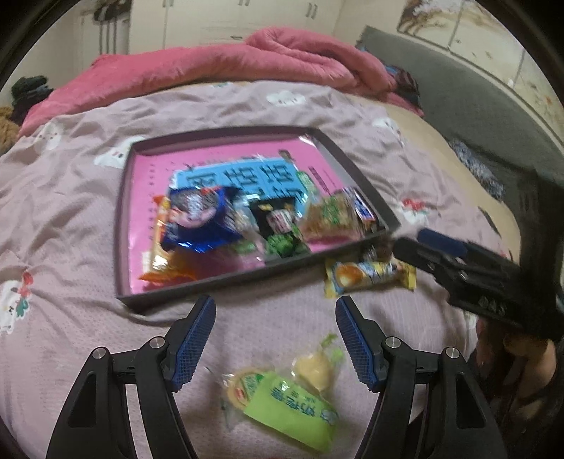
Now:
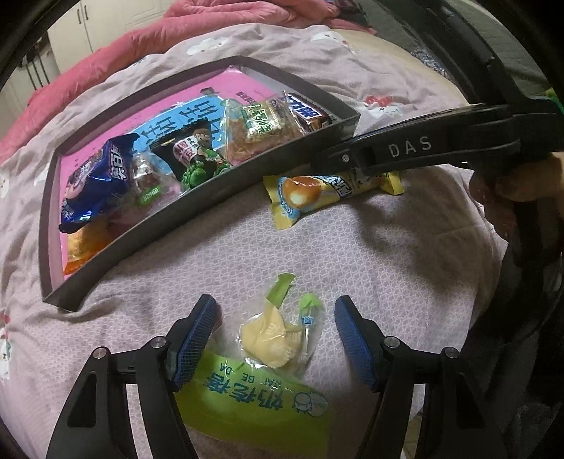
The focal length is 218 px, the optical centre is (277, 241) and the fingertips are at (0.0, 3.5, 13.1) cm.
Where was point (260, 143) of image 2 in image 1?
[328, 231]
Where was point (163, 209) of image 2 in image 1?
[261, 267]
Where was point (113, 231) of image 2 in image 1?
[202, 262]
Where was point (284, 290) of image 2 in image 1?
[326, 344]
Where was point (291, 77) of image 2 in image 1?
[355, 170]
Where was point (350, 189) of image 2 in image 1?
[380, 278]
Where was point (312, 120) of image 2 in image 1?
[366, 221]
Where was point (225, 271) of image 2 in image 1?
[287, 320]
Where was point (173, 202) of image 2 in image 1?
[267, 263]
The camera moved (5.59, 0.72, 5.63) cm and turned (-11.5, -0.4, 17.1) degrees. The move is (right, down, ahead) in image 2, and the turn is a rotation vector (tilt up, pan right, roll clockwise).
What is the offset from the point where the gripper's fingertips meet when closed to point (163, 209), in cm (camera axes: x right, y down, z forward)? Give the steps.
Match in image 1: (261, 267)
Lens distortion: too large to triangulate
Estimated depth: about 11.2 cm
Right of the camera: about -6.6 cm
Down from the camera: about -1.8 cm
Offset = (right, down, depth) - fingertips = (-6.6, -1.8, 11.2) - (0.0, 3.5, 13.1) = (-6.6, -5.3, -1.9) cm
Between the fingers? no
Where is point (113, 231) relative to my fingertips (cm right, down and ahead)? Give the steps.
Match in image 1: (202, 262)
Lens distortion: too large to triangulate
Estimated depth: about 11.7 cm
Right of the camera: about -11.2 cm
Down from the camera: about -0.7 cm
Offset = (right, down, depth) - fingertips = (-11.2, -0.7, 11.7) - (0.0, 3.5, 13.1) = (-11.2, -4.2, -1.4) cm
Between the fingers? no
